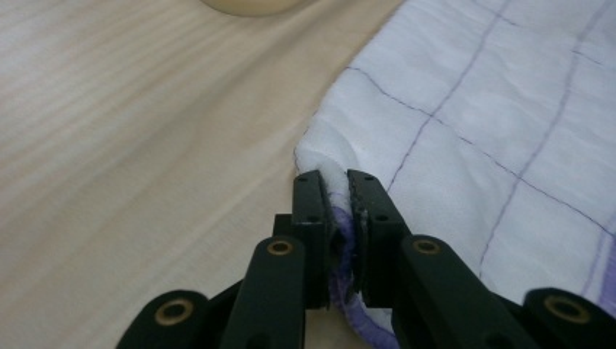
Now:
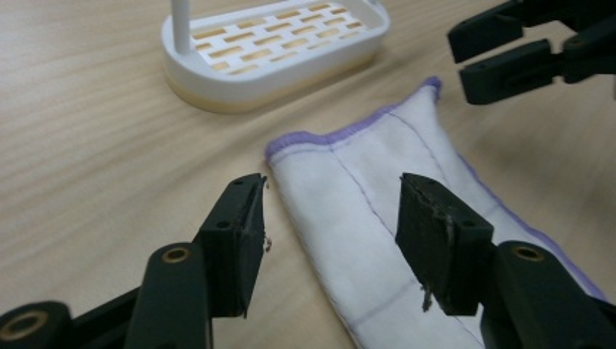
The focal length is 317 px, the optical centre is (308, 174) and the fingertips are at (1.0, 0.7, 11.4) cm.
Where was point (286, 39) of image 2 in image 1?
out of view
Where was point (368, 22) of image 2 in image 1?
out of view
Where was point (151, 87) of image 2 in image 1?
[183, 3]
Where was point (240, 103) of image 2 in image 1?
[276, 2]
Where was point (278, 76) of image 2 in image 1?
out of view
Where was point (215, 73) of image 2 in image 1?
out of view
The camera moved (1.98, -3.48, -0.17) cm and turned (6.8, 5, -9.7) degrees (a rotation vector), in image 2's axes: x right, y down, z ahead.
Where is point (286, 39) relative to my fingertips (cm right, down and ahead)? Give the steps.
In image 1: out of view, so can't triangulate
Estimated depth ≈ 20.9 cm
Right of the camera = (x - centre x) × depth / focal length = (286 - 308) × 20.9 / 317 = -1.5 cm
Down from the camera = (y - centre y) × depth / focal length = (39 - 174) × 20.9 / 317 = -8.9 cm
From the fingertips = (right, down, depth) - fingertips = (-1.5, -8.9, 20.9) - (1.0, 0.7, 11.4) = (-2.5, -9.6, 9.5) cm
Is that point where the fingertips would close? no
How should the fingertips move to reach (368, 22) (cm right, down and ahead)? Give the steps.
In image 1: out of view, so can't triangulate
Estimated depth ≈ 24.3 cm
Right of the camera = (x - centre x) × depth / focal length = (368 - 308) × 24.3 / 317 = 4.6 cm
Down from the camera = (y - centre y) × depth / focal length = (22 - 174) × 24.3 / 317 = -11.7 cm
From the fingertips = (right, down, depth) - fingertips = (4.6, -11.7, 24.3) - (1.0, 0.7, 11.4) = (3.6, -12.4, 12.9) cm
Is that point where the fingertips would close? no
